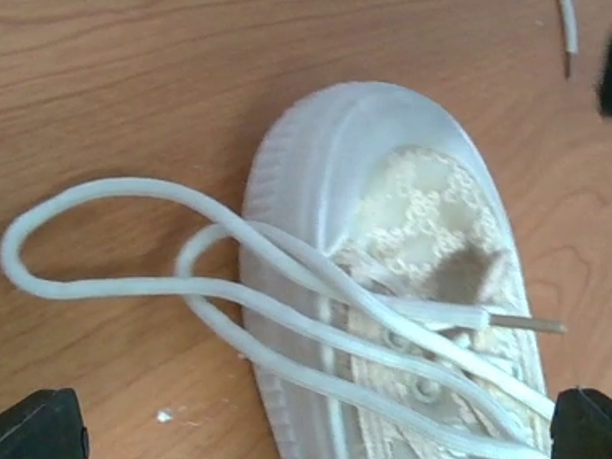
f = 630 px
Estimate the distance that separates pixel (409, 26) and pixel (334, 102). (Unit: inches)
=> approx. 4.5 inches
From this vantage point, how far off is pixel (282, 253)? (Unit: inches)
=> approx. 7.1 inches
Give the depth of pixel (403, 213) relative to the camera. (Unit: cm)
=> approx. 20.6 centimeters
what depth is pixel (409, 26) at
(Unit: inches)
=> approx. 11.6 inches
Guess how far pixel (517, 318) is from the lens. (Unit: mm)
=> approx. 199 millimeters
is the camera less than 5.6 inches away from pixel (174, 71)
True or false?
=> false
